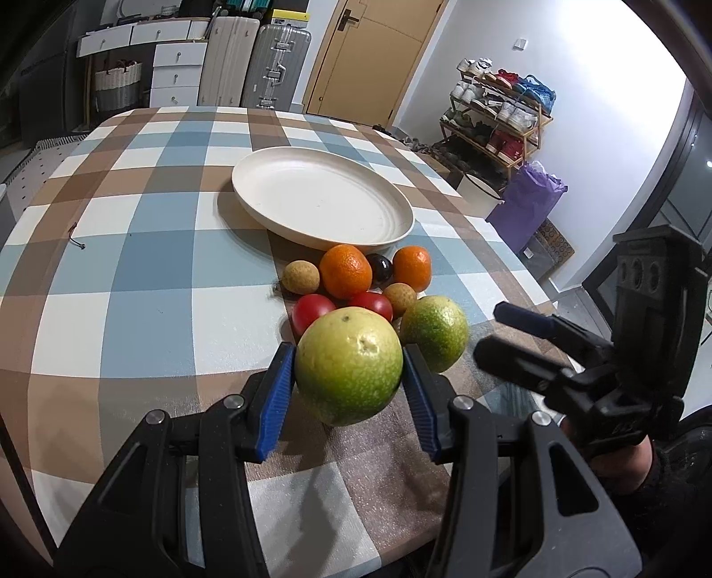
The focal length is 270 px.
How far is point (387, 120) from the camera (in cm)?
272.1
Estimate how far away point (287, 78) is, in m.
1.511
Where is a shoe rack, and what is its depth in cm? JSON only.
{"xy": [499, 120], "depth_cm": 131.8}
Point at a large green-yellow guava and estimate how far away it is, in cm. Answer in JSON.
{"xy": [349, 365], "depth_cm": 8.9}
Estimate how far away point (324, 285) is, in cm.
21.3
